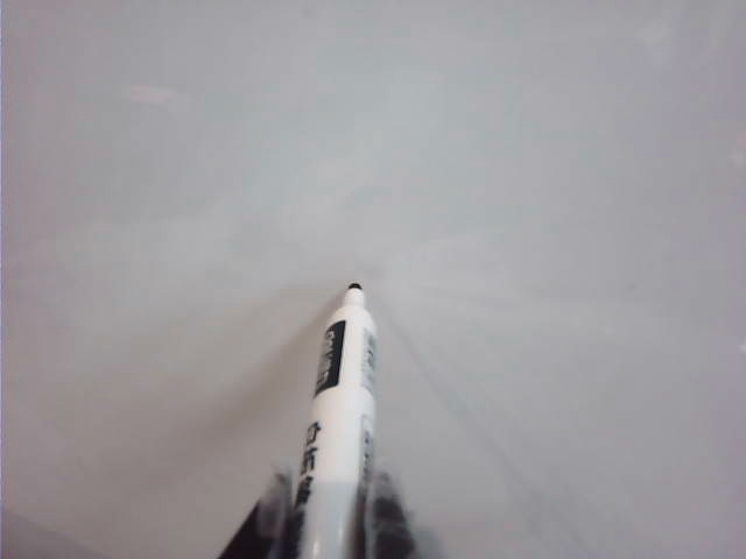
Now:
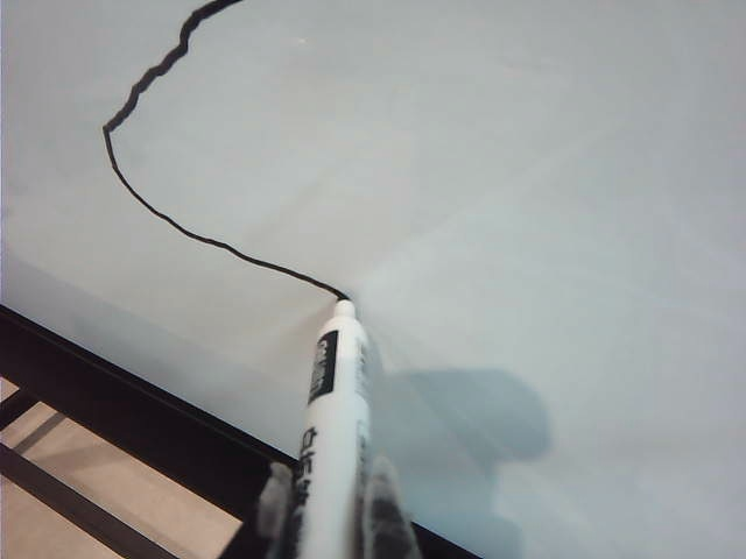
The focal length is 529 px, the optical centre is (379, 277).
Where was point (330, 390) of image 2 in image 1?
moved
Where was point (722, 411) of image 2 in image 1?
out of view
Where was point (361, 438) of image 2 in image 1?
moved
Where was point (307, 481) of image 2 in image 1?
on the gripper
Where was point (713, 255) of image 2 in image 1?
out of view
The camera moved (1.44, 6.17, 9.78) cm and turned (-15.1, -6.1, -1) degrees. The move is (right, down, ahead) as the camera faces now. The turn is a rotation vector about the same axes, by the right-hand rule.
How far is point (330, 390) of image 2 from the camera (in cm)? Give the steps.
Same point in image 1: it moved, so can't triangulate
Depth: about 12.1 cm
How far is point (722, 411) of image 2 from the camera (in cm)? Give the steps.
Same point in image 1: out of view, so can't triangulate
Depth: about 14.0 cm
